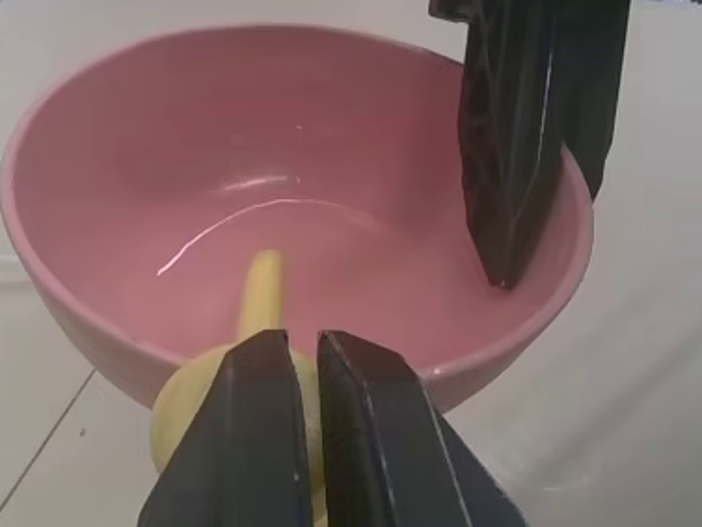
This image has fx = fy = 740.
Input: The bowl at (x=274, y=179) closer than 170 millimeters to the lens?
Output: no
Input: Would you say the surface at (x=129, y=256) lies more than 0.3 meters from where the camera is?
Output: no
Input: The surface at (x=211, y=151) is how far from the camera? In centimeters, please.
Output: About 21.1 centimeters.
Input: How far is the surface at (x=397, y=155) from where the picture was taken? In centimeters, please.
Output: I'd say 21.4 centimeters.
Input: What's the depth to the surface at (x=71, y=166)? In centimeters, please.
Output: The surface at (x=71, y=166) sits about 18.0 centimeters away.
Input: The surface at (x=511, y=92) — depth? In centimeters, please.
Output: Its depth is about 16.9 centimeters.
